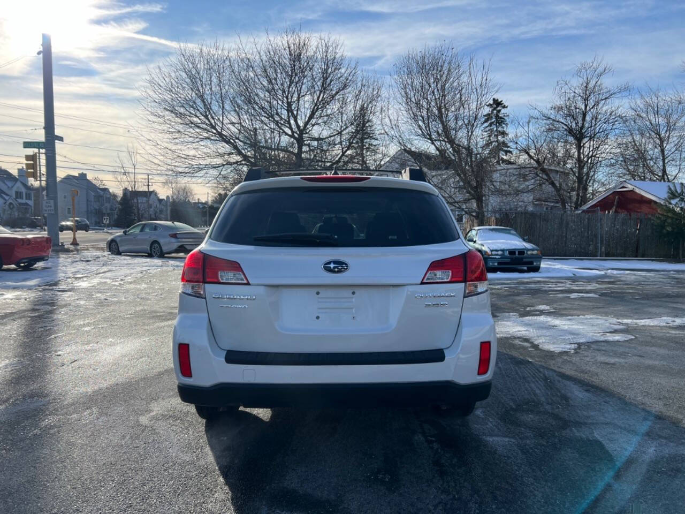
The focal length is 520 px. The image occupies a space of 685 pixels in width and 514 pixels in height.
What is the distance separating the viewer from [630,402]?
4.33m

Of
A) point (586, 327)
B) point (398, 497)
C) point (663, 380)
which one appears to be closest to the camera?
point (398, 497)

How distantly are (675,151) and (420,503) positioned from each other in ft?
153

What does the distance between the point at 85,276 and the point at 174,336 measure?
37.8 feet

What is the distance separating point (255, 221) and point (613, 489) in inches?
103

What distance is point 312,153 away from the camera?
25312 millimetres

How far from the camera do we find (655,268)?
19188 millimetres

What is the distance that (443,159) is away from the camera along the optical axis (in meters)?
25.2

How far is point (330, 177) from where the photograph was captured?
351 centimetres

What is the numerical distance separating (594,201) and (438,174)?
43.9ft

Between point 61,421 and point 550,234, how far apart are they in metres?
24.3

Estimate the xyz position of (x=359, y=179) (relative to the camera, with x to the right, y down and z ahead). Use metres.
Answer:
(0.11, -0.52, 3.48)

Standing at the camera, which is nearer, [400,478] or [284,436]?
[400,478]

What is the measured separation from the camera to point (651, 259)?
23.4 meters

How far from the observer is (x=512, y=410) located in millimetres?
4121

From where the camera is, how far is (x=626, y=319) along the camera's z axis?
319 inches

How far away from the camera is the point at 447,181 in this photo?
25.8m

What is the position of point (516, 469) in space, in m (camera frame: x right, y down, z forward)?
(1.05, 1.28, 3.14)

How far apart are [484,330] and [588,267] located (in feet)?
58.7

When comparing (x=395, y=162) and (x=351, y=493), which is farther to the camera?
(x=395, y=162)

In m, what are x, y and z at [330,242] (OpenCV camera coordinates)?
(-0.07, -0.08, 3.11)

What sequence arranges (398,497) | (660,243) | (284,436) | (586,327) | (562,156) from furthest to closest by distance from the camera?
(562,156) > (660,243) > (586,327) > (284,436) > (398,497)
